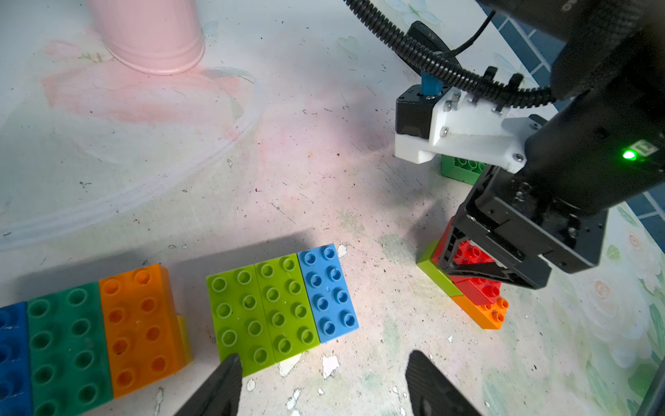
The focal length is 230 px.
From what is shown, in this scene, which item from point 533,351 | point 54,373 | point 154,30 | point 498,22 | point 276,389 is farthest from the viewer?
point 498,22

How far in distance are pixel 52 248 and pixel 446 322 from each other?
1.119ft

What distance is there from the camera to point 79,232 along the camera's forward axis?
0.178 m

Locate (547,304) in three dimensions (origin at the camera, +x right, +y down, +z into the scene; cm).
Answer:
(27.4, 9.4, 28.6)

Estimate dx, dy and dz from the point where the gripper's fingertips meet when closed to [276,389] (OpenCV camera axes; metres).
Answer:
(-0.037, 0.070, 0.085)

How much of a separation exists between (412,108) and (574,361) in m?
0.338

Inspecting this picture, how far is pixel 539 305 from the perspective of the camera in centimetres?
28.2

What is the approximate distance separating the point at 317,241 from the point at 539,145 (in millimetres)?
172

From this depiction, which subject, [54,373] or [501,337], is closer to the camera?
[54,373]

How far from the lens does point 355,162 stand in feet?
0.888

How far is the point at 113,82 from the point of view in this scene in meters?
0.222

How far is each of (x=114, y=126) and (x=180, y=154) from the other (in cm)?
5.9

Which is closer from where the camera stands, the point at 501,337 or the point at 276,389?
the point at 276,389

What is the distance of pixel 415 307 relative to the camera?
0.233 meters

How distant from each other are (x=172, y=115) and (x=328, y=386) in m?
0.272

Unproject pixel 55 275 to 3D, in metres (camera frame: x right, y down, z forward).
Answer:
(-0.193, 0.035, 0.166)

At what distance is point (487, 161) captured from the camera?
15.3 cm

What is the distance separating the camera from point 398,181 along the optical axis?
11.01 inches

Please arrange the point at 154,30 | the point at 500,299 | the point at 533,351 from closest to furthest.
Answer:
the point at 154,30
the point at 500,299
the point at 533,351

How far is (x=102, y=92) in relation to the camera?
0.709 ft

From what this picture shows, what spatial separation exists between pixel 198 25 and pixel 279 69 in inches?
3.45

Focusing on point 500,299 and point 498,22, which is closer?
point 500,299

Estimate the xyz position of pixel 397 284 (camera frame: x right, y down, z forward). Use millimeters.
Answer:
(73, 58, 236)

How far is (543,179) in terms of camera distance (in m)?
0.134

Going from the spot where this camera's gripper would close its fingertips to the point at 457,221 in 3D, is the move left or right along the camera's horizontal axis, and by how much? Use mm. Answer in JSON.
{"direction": "right", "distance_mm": 92}

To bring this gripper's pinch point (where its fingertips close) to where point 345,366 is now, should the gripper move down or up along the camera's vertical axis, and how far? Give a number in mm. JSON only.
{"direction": "down", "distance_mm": 64}

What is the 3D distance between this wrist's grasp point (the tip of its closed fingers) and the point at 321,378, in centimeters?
11.8
